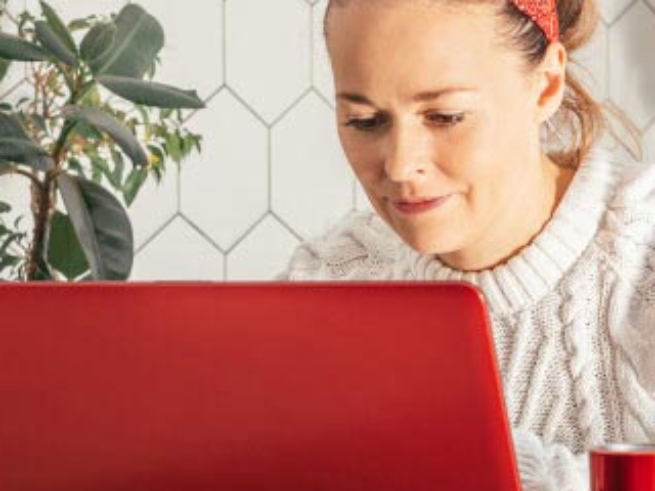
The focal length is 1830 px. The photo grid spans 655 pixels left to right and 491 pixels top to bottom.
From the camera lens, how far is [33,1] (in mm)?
2170

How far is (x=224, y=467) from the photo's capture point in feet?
3.30

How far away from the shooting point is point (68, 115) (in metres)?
1.79

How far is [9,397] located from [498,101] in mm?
584

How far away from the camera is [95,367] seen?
102 centimetres

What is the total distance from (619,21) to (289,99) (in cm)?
60

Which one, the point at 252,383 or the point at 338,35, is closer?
the point at 252,383

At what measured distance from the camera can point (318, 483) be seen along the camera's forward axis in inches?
38.9

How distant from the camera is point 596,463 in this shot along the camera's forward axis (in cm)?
104

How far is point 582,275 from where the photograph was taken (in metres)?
1.59

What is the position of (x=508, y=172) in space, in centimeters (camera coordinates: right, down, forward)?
(15, -6, 150)

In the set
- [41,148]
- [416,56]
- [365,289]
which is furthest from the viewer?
[41,148]

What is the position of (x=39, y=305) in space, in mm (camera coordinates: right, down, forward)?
(-160, 34, 1025)

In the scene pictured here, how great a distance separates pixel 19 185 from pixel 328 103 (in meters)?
0.47

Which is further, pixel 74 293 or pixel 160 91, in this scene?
pixel 160 91

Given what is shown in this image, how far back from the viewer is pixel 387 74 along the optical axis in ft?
4.70

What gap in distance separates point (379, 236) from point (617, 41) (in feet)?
3.48

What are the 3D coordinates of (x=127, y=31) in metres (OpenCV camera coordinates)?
(-0.21, -0.22, 1.90)

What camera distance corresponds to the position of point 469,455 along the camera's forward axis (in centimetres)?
95

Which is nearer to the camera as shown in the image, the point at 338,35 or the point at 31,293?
the point at 31,293

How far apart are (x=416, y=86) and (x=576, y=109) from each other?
0.38 metres

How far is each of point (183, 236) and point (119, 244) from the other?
0.49 meters

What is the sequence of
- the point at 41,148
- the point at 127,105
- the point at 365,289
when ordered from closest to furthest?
the point at 365,289 < the point at 41,148 < the point at 127,105
